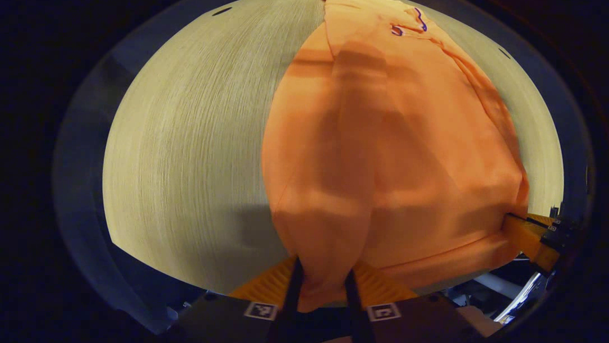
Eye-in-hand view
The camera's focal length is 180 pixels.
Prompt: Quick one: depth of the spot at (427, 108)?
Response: 132 millimetres.

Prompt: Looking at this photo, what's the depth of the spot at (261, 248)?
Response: 143 millimetres.

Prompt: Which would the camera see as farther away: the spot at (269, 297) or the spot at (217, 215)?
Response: The spot at (217, 215).

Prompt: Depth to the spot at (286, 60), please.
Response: 155 millimetres.

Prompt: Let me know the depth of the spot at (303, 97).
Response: 147 millimetres.

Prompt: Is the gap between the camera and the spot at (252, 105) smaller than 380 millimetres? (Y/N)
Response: Y.

